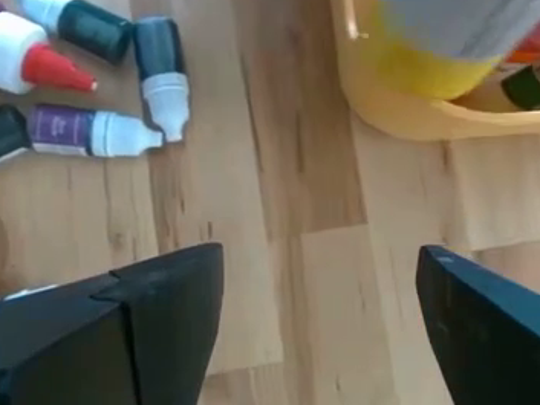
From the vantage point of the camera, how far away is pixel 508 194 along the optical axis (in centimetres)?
22.0

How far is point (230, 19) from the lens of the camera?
0.21 metres

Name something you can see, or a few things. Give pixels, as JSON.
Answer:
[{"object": "bowl", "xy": [500, 110]}]

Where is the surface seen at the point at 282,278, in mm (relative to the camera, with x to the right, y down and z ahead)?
(5, 31, 206)

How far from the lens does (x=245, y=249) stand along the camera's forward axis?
206 mm

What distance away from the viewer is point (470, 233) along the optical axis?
0.22 metres

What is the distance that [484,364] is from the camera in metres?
0.08

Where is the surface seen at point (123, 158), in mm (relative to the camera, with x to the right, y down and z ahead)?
(-60, -18, 204)

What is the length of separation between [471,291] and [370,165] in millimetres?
137

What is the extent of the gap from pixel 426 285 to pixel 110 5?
0.18 meters

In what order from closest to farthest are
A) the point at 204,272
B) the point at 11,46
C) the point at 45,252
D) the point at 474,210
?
the point at 204,272 → the point at 11,46 → the point at 45,252 → the point at 474,210

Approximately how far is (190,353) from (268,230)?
4.97 inches

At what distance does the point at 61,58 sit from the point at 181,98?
46 mm

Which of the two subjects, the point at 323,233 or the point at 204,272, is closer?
the point at 204,272

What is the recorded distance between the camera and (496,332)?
7.6 centimetres

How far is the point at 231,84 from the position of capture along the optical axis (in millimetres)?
212

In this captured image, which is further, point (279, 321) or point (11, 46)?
point (279, 321)

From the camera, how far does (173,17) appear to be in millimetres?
212
